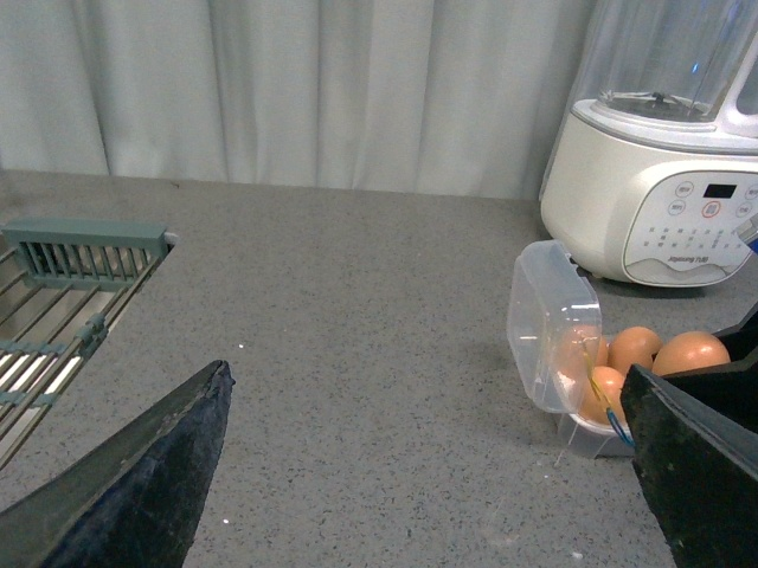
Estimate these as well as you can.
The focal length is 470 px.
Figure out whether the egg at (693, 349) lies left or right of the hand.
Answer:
right
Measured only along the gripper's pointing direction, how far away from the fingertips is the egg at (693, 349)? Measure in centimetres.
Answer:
17.0 centimetres
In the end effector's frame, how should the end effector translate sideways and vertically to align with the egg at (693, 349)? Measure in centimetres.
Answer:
19.9 centimetres right, 12.2 centimetres down
